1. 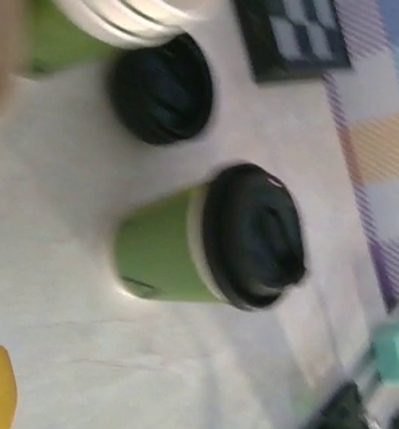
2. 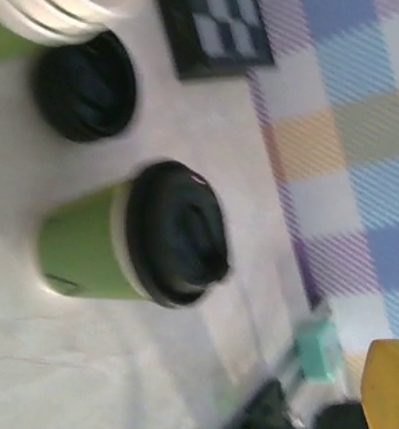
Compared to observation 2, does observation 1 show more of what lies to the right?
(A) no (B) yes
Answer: A
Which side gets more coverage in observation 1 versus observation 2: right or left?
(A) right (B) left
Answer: B
